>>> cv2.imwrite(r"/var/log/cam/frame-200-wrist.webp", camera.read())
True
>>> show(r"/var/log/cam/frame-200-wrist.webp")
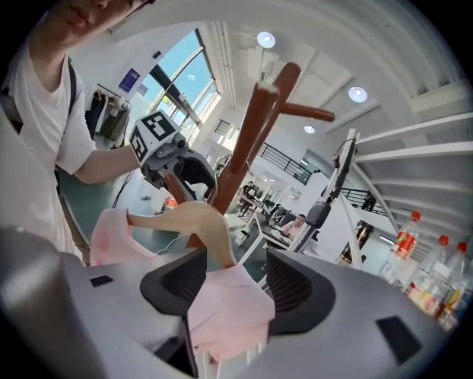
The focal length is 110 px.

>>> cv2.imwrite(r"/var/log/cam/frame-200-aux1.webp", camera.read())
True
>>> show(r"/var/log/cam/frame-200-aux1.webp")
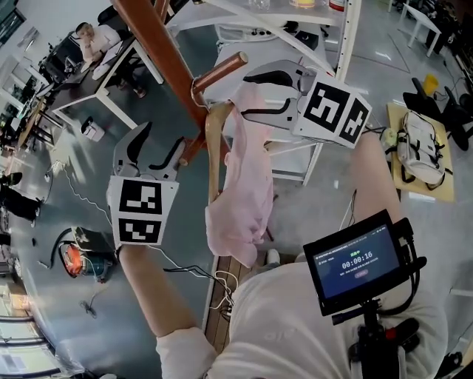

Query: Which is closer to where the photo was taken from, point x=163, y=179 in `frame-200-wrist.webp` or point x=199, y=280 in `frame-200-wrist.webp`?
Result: point x=199, y=280 in `frame-200-wrist.webp`
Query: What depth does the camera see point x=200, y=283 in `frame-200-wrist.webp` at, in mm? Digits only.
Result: 75
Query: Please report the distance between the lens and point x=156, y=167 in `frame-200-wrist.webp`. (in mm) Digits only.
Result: 187
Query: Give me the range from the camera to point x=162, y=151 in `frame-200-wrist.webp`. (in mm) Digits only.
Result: 190
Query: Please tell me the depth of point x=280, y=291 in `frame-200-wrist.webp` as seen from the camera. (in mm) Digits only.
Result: 62
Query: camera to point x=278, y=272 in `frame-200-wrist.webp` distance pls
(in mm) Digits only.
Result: 66
